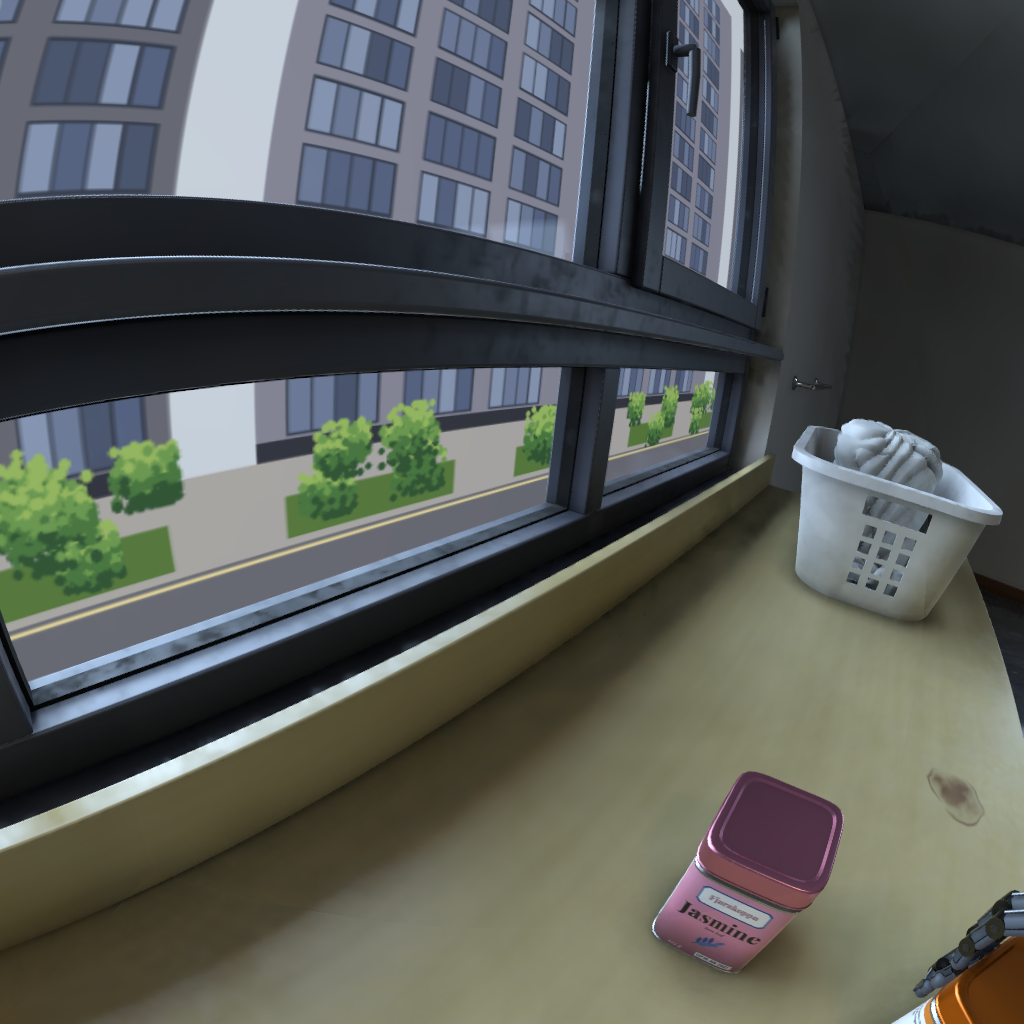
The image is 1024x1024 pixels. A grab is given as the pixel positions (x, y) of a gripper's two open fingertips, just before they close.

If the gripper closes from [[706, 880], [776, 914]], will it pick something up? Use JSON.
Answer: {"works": false, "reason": "too_narrow"}

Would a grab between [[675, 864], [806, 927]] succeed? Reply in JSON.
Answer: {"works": true}

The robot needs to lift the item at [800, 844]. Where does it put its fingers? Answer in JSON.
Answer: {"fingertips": [[680, 861], [819, 899]]}

